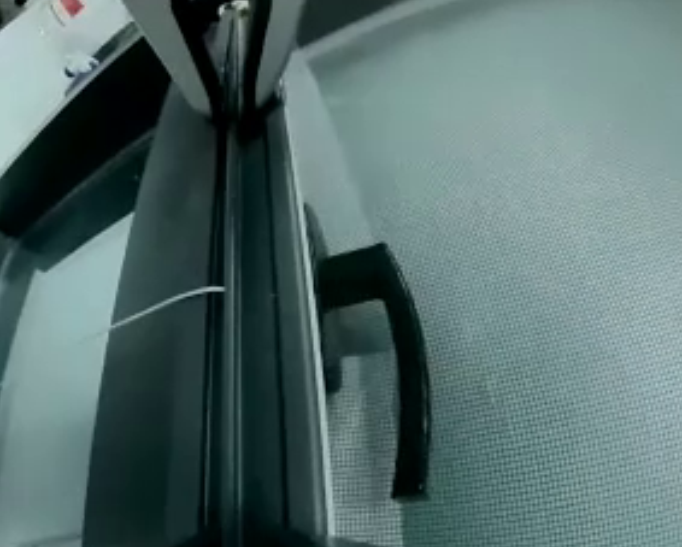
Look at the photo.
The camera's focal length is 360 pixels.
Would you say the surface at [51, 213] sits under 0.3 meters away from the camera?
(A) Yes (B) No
B
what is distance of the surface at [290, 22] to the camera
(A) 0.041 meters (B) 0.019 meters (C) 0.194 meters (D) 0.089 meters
C
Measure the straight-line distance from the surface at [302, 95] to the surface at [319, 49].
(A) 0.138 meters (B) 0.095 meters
B
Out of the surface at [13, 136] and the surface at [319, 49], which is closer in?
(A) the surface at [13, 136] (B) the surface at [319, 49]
B
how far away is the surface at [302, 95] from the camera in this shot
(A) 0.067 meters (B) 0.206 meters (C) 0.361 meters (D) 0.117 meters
C
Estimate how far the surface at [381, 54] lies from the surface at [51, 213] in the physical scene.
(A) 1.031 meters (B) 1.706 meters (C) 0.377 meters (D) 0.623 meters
D
